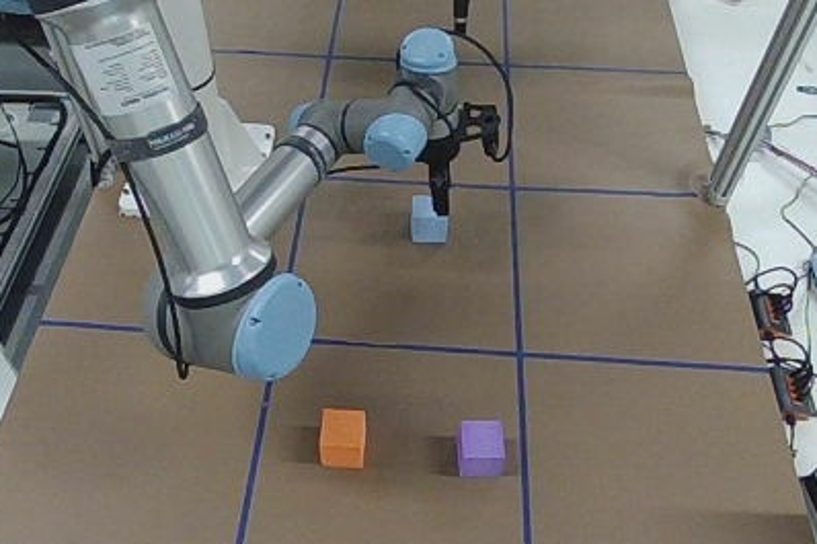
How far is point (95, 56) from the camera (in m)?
0.638
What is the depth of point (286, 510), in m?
1.078
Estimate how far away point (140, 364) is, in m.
1.222
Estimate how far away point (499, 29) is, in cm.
178.0
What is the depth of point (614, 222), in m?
1.411
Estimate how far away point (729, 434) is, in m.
1.149
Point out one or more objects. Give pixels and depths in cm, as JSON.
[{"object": "grey aluminium post", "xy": [801, 29], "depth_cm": 113.7}, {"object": "long grabber stick", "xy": [791, 159], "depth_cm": 166.0}]
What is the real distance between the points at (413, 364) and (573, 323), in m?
0.284
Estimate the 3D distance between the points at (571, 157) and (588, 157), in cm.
3.2
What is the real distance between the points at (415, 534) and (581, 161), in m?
0.862
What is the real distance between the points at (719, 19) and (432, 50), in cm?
134.5
